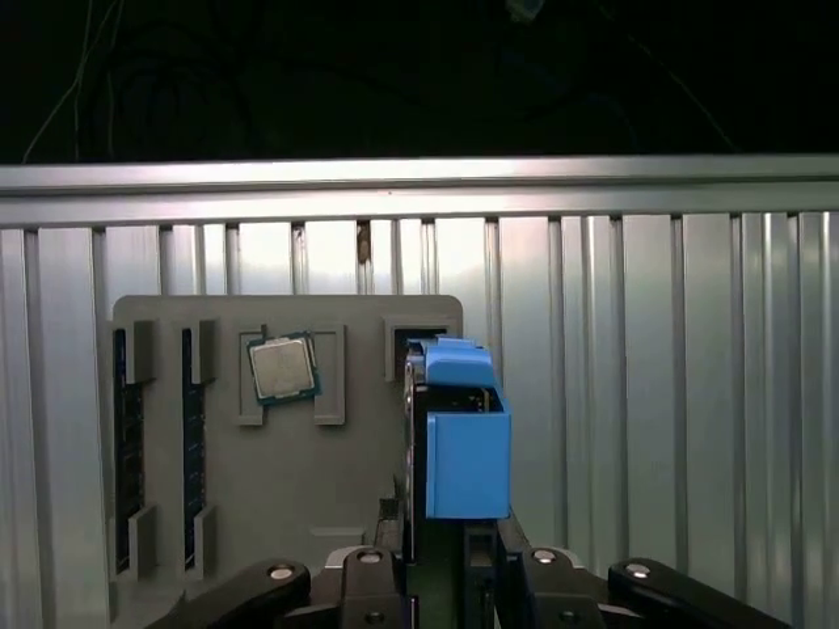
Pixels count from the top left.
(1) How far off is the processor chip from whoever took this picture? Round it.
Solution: 30 cm
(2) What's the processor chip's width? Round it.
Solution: 4 cm
